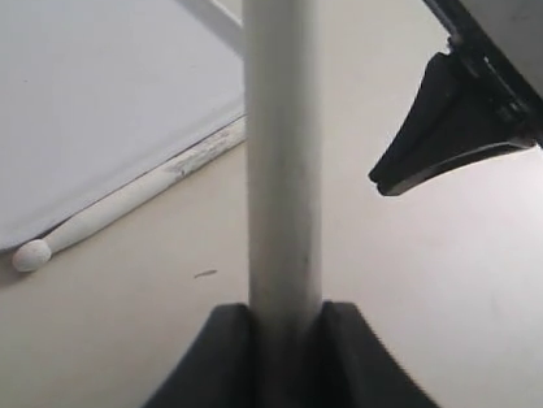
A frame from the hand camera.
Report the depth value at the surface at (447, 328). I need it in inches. ~14.9 inches
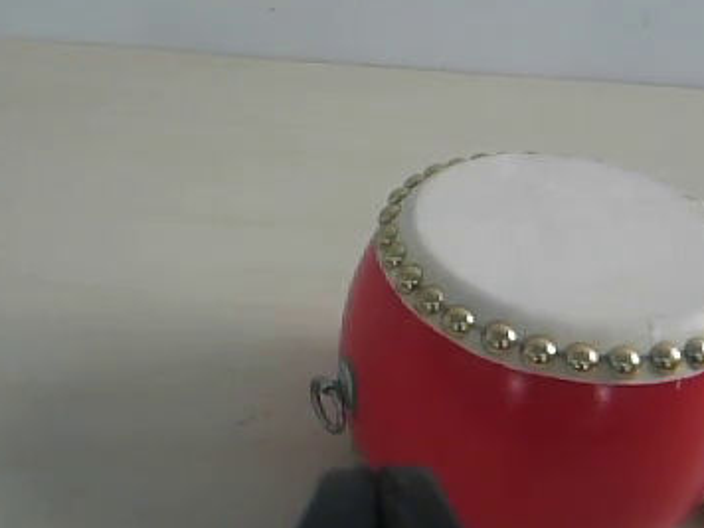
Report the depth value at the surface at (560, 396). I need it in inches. ~10.5 inches
